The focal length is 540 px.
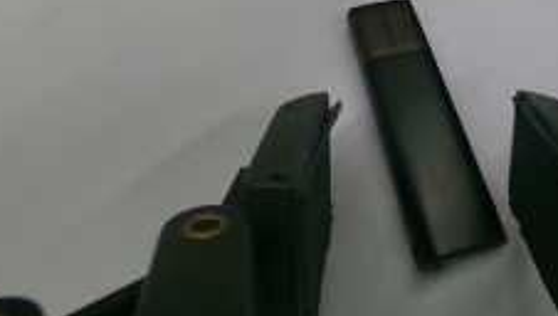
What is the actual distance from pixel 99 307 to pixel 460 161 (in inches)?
2.75

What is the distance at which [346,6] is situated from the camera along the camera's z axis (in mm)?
130

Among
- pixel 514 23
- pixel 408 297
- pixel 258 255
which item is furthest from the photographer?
pixel 514 23

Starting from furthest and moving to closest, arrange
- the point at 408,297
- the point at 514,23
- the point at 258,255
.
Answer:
the point at 514,23
the point at 408,297
the point at 258,255

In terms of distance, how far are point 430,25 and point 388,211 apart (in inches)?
1.91

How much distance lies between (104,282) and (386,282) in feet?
0.175

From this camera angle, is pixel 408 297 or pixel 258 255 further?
pixel 408 297

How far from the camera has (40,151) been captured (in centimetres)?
12.1

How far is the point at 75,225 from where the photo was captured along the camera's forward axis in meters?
0.114

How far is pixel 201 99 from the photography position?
12.3cm

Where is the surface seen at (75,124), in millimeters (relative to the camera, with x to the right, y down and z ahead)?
(-42, -8, 122)

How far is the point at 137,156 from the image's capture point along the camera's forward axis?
0.390ft

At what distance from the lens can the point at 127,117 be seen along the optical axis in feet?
0.401

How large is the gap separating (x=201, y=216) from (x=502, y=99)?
0.080m

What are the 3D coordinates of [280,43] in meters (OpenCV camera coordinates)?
(0.001, -0.027, 0.127)

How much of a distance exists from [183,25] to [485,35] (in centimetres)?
7.3

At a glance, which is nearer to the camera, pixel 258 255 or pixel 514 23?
pixel 258 255

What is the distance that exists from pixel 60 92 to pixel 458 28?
0.304 ft

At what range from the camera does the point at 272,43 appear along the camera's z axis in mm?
127

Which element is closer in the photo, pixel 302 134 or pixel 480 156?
pixel 302 134

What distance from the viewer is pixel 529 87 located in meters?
0.119

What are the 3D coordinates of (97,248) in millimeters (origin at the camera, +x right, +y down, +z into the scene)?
(-34, 17, 113)

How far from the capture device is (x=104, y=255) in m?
0.112
